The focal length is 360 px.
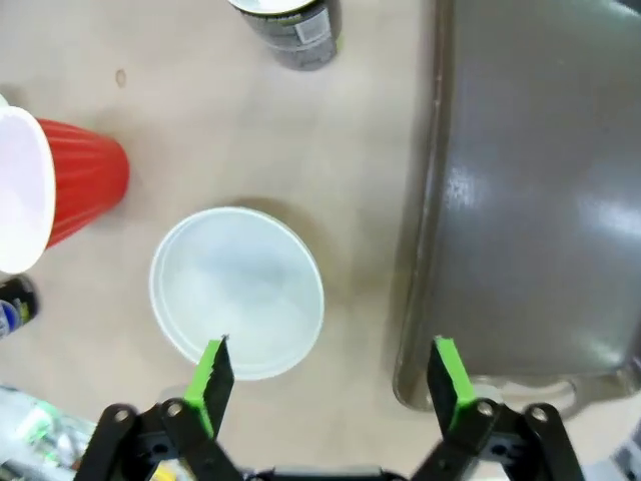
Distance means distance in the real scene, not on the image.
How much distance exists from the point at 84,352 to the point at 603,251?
48.1 centimetres

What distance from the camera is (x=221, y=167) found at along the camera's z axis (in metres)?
0.244

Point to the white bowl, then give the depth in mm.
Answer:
(237,291), 264 mm

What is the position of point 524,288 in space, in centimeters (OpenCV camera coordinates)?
(15.6, 3.1, 24.8)

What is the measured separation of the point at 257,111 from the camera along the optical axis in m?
0.233

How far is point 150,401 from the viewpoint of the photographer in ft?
0.979

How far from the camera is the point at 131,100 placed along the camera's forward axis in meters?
0.235

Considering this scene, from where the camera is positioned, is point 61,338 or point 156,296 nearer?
point 156,296

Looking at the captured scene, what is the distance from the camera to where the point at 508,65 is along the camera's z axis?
8.26 inches

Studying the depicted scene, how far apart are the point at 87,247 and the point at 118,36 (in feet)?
0.584

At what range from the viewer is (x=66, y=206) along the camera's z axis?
0.530ft

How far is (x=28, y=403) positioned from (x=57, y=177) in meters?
0.624

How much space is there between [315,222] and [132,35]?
0.209 m

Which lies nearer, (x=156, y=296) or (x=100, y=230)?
(x=156, y=296)

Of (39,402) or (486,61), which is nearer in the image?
(486,61)

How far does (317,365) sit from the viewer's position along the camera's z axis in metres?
0.274

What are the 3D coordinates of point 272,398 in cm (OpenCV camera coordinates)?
(-4.1, 12.6, 28.5)

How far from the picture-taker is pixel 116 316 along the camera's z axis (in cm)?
27.9
